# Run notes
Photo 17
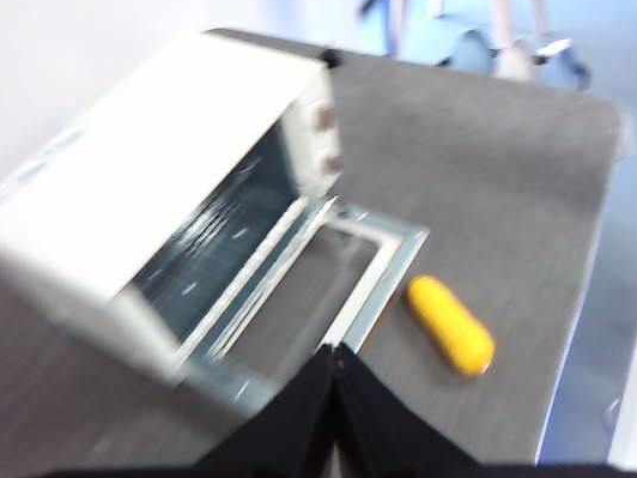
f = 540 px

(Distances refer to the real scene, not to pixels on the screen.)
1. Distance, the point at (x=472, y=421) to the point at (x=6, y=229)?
0.490 meters
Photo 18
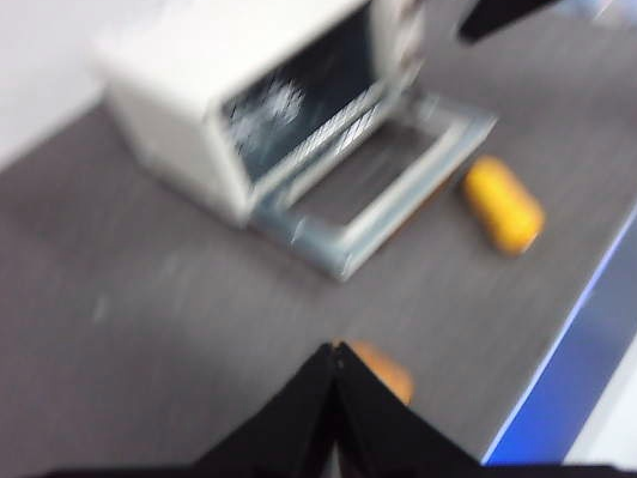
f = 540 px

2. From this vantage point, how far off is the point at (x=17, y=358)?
0.611 meters
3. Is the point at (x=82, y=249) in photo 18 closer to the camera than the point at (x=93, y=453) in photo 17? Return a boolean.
False
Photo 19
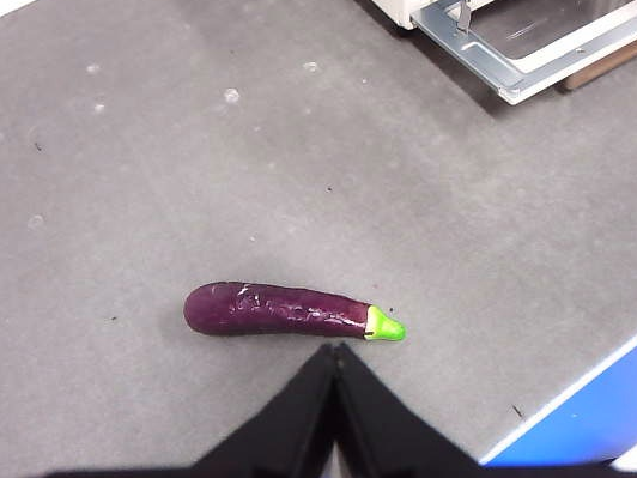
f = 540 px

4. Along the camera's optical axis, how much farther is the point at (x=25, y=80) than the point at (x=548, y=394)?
0.283 meters
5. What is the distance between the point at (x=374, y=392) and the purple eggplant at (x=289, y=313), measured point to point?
0.300 meters
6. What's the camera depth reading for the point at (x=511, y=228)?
0.447 meters
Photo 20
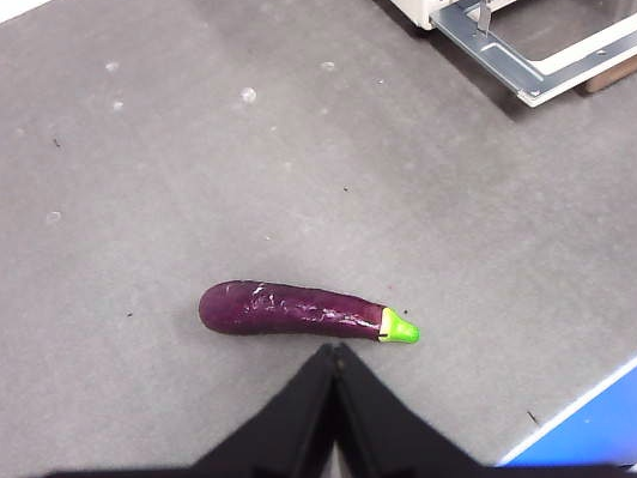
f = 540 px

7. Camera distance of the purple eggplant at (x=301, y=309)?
0.398 meters
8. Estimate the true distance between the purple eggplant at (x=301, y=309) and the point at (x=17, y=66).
0.527 meters
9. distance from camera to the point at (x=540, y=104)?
0.510 meters
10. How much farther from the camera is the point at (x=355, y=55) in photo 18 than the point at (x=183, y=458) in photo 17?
0.089 meters
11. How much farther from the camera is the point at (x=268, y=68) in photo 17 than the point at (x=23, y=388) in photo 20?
0.173 meters
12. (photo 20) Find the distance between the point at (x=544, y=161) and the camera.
0.476 meters
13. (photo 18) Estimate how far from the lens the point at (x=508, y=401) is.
0.501 meters
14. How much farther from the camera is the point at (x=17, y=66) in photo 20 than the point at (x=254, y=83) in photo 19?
0.092 meters
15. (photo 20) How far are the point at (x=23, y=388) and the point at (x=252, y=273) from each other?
0.204 meters
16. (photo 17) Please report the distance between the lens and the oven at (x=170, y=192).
0.521 meters
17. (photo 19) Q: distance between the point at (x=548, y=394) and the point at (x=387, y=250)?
0.164 meters
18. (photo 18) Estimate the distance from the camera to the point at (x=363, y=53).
0.670 meters
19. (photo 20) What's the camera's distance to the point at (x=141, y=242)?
0.507 meters
